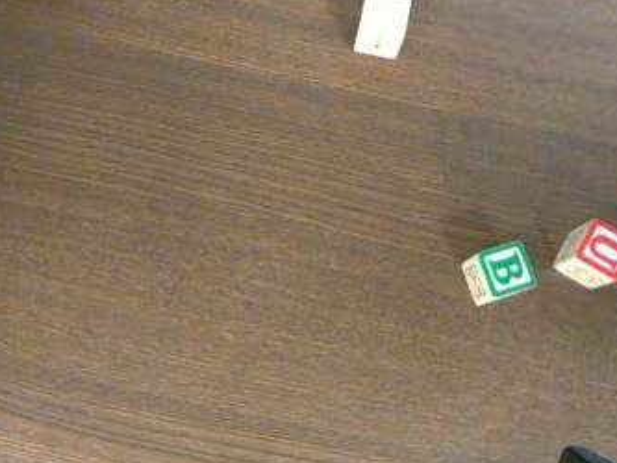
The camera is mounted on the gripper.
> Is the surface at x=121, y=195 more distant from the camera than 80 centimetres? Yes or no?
no
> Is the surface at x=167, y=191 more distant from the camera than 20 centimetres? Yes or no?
yes
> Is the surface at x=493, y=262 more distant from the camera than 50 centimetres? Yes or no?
no
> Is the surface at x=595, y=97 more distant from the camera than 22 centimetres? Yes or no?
yes
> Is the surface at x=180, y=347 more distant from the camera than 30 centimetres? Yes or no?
yes
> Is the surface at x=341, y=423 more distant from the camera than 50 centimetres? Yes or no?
no
